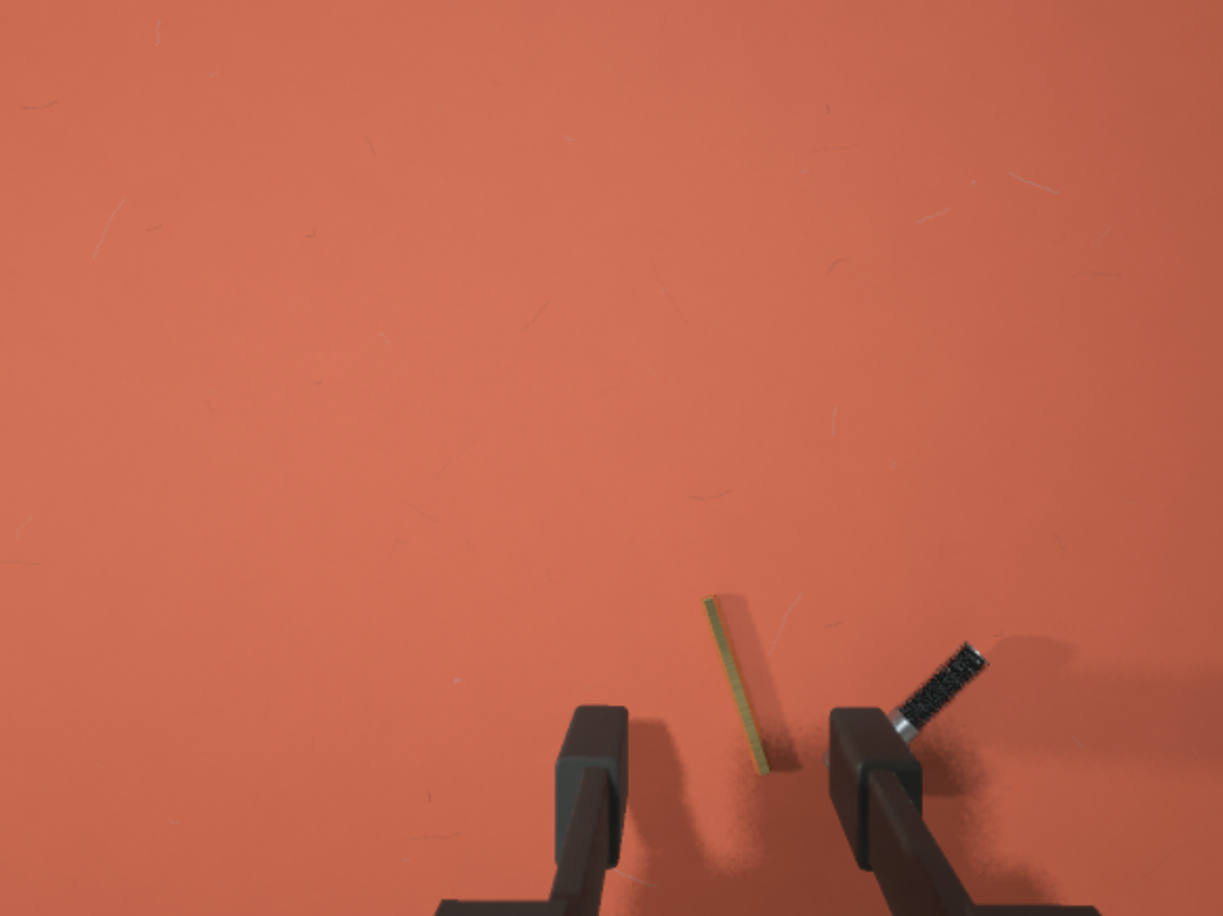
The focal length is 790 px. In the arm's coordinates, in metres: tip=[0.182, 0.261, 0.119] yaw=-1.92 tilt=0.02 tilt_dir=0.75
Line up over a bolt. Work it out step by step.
Bolt: at (931, 694)
Spot straight below the gripper: (721, 686)
Error right in the picture ≈ 0.049 m
Error up in the picture ≈ 0.003 m
Picture right, in the arm's axes = (cos(yaw), sin(yaw)) = (cos(-1.92), sin(-1.92)) = (-0.342, -0.940)
Picture up, in the arm's axes = (-sin(yaw), cos(yaw)) = (0.940, -0.342)
Move = error right * picture right + error up * picture up = 0.049 * (-0.342, -0.940) + 0.003 * (0.940, -0.342) = (-0.014, -0.047) m
Target = tip + move = (0.182, 0.261) + (-0.014, -0.047) = (0.168, 0.214) m
Distance to move = sqrt((-0.014)^2 + (-0.047)^2) = 0.049 m
Lined up before the move (within 0.02 m)? 0.049 >= 0.02, so no
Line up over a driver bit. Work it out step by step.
Driver bit: at (736, 685)
Spot straight below the gripper: (721, 686)
Error right in the picture ≈ 0.003 m
Error up in the picture ≈ 0.002 m
Picture right, in the arm's axes = (cos(yaw), sin(yaw)) = (cos(-1.92), sin(-1.92)) = (-0.342, -0.940)
Picture up, in the arm's axes = (-sin(yaw), cos(yaw)) = (0.940, -0.342)
Move = error right * picture right + error up * picture up = 0.003 * (-0.342, -0.940) + 0.002 * (0.940, -0.342) = (0.001, -0.004) m
Target = tip + move = (0.182, 0.261) + (0.001, -0.004) = (0.183, 0.257) m
Distance to move = sqrt(0.001^2 + (-0.004)^2) = 0.004 m
Lined up before the move (within 0.02 m)? 0.004 < 0.02, so yes
